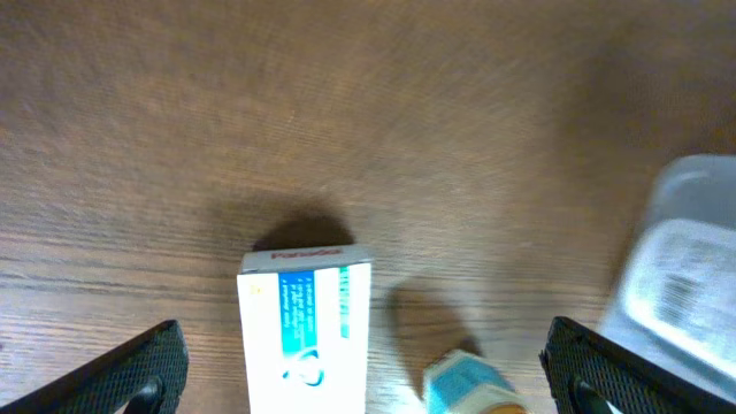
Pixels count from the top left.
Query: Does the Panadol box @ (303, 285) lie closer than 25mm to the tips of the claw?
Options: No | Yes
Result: No
